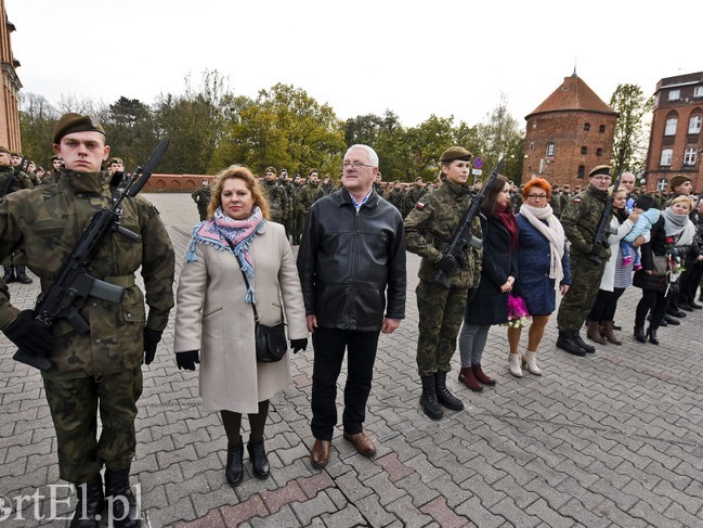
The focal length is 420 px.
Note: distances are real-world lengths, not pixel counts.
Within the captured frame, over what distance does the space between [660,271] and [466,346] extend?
3345 millimetres

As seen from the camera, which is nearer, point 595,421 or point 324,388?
point 324,388

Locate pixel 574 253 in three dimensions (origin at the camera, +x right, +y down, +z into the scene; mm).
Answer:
(2876, -142, 5381)

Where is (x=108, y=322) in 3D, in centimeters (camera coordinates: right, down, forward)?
(-129, 31, 231)

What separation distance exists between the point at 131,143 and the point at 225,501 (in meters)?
47.6

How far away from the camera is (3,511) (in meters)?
2.65

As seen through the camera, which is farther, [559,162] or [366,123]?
[366,123]

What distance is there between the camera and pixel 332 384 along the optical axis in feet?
10.2

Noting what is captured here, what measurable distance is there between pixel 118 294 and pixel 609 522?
3.26 meters

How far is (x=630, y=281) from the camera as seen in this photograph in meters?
5.69

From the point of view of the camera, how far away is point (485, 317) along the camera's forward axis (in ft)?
13.6

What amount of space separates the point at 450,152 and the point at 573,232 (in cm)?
252

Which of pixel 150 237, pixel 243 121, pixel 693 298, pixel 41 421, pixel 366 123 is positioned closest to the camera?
pixel 150 237

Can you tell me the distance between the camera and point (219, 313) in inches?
105

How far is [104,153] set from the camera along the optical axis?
2423 millimetres

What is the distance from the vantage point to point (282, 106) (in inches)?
1338

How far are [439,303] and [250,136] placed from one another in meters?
33.3

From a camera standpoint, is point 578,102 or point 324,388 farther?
point 578,102

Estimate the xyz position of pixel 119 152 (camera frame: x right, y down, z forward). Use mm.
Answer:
(-21970, -10613, 41010)

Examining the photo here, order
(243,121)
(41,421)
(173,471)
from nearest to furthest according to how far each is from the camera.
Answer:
(173,471) → (41,421) → (243,121)

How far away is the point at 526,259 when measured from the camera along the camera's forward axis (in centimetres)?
453

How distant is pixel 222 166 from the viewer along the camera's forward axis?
36161 millimetres

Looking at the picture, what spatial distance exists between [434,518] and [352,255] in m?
1.76
